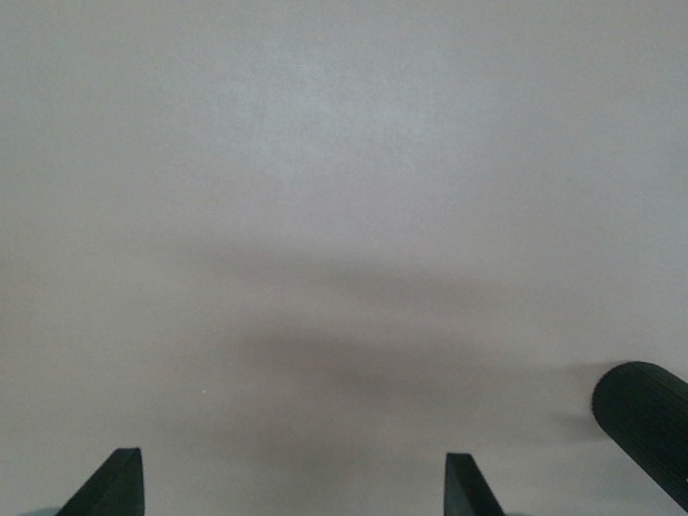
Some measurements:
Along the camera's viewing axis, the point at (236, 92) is 52.0cm out.
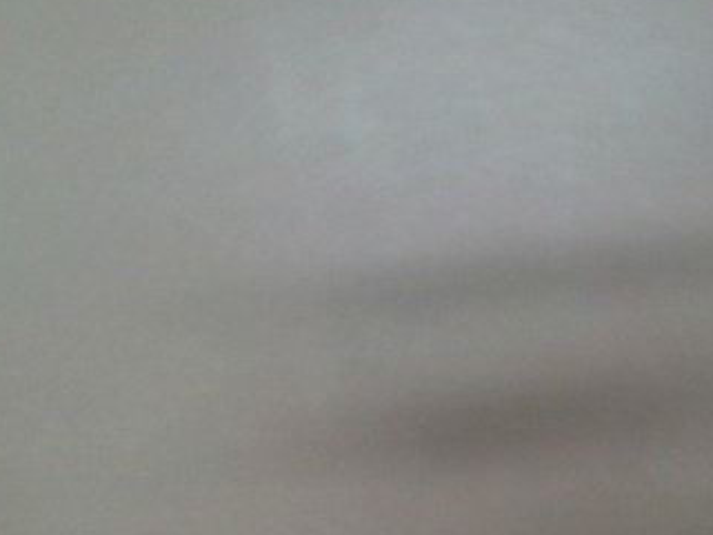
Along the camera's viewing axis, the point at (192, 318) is 53.3cm out.
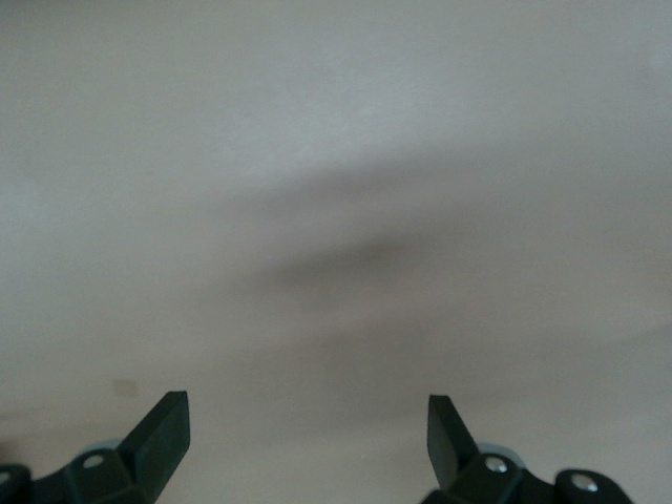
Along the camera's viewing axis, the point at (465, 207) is 43.2cm out.
